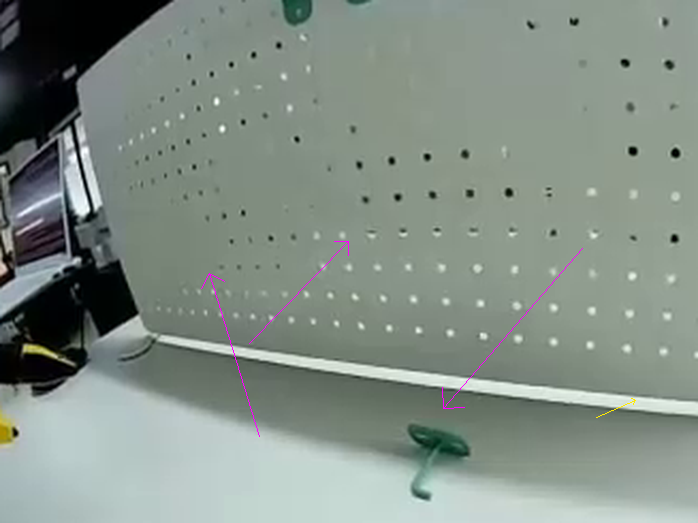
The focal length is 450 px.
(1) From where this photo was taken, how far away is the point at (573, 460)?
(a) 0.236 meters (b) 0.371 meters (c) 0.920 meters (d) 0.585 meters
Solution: (a) 0.236 meters
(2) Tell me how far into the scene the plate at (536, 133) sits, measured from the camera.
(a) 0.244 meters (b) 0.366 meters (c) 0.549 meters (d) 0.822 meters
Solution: (a) 0.244 meters
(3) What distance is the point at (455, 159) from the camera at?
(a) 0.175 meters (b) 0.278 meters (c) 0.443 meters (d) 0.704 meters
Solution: (b) 0.278 meters
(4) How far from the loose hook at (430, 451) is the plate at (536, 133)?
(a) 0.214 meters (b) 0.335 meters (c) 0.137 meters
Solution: (a) 0.214 meters
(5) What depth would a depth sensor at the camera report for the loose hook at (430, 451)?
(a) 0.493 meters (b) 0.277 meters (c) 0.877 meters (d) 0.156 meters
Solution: (b) 0.277 meters
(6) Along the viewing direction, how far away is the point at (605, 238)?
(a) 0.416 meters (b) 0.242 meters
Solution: (b) 0.242 meters
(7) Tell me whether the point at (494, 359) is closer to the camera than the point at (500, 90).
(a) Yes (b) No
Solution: (b) No
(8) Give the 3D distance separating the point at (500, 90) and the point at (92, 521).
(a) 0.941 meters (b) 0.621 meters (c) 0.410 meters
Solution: (c) 0.410 meters
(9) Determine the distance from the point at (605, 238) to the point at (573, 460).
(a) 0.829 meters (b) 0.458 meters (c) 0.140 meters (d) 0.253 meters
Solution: (c) 0.140 meters
